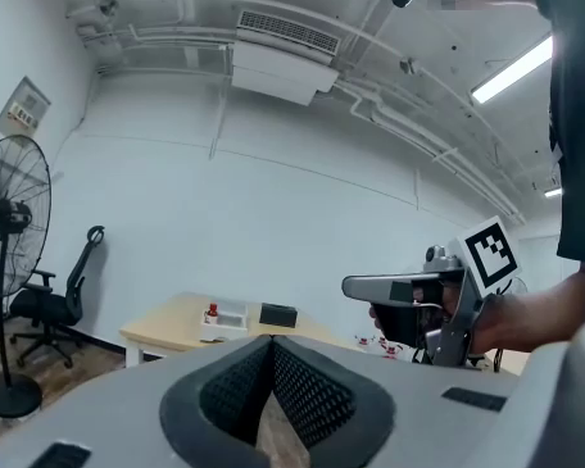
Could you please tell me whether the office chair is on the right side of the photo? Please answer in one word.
No
Could you estimate how far the spot seen at column 212, row 317 is from the camera in m? Digits only.
0.7
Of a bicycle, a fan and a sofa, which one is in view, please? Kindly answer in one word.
Fan
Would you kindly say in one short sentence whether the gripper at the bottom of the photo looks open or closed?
The gripper's fingertips look closed together.
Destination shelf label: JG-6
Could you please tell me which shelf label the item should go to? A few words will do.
Shelf label JG-6
